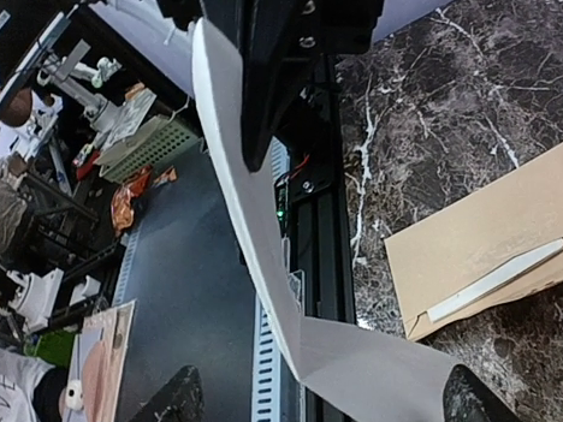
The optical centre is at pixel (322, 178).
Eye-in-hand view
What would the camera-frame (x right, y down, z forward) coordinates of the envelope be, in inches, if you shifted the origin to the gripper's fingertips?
8.0, -1.3, 8.5
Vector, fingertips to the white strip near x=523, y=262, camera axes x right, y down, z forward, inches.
6.4, 0.6, 8.2
